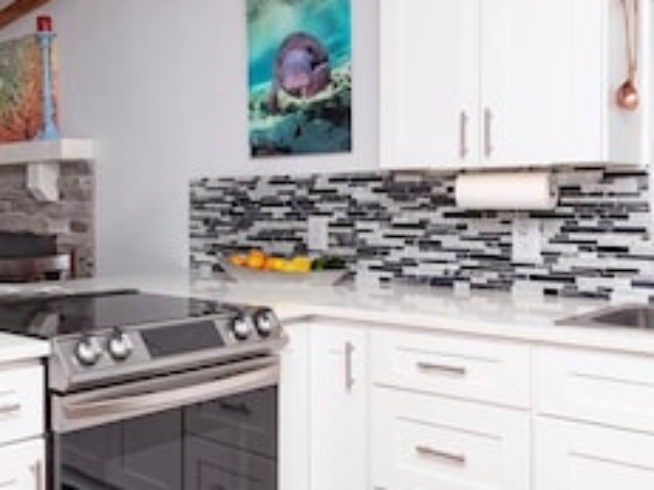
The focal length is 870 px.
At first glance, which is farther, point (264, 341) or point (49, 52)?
point (49, 52)

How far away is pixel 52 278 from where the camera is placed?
11.9ft

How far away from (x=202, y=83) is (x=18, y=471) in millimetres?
2402

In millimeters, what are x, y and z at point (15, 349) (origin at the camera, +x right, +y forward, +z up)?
(-640, 1705, -215)

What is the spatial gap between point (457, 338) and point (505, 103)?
0.73 metres

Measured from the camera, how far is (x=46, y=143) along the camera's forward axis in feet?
14.0

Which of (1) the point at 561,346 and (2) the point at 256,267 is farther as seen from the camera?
(2) the point at 256,267

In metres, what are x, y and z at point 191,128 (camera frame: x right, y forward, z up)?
(-0.62, 3.86, 0.52)

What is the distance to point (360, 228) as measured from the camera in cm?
332

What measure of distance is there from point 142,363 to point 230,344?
318mm

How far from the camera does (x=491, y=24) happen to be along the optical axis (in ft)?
8.61

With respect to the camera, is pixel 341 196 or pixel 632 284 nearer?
pixel 632 284

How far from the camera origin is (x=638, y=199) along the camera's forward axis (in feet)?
9.01

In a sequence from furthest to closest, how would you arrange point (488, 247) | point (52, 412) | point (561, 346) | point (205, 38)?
point (205, 38) → point (488, 247) → point (561, 346) → point (52, 412)

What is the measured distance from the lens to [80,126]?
171 inches

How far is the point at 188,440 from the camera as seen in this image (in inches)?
84.2

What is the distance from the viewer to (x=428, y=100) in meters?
2.75

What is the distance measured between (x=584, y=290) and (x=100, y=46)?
8.56 ft

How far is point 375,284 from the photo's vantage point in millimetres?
3163

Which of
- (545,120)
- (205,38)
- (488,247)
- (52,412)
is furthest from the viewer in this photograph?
(205,38)

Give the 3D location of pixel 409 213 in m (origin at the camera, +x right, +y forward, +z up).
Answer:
(0.27, 3.19, 0.11)

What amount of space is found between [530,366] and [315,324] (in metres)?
0.62

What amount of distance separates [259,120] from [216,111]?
0.90 ft
